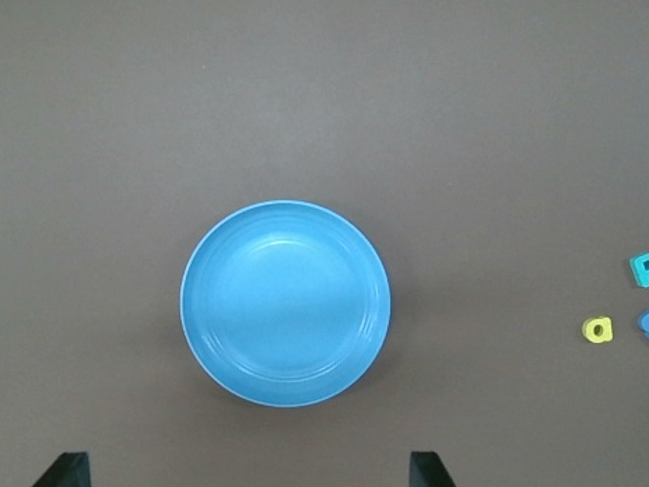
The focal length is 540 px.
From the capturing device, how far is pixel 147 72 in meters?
0.507

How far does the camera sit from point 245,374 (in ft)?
1.705

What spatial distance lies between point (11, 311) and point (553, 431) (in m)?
0.557

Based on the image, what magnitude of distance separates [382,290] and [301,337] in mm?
92

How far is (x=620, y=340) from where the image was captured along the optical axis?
0.550 metres

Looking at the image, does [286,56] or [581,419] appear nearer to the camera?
[286,56]

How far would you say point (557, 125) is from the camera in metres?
0.531

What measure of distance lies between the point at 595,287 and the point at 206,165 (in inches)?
15.59

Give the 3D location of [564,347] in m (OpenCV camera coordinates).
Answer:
(0.236, 0.103, 0.548)

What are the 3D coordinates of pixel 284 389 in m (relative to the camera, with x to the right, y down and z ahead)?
(-0.039, 0.142, 0.519)

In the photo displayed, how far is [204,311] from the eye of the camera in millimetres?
514

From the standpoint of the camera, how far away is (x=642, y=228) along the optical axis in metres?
0.542

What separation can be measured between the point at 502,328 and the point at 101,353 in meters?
0.400

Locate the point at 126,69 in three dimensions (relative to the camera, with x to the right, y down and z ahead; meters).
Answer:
(-0.188, -0.166, 0.506)

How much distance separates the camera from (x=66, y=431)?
0.530 metres

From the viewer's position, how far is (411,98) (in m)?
0.522

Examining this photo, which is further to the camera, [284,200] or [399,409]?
[399,409]

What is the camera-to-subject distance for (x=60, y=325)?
521 mm

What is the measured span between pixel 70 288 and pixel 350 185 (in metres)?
0.294

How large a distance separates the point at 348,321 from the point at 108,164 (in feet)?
0.912
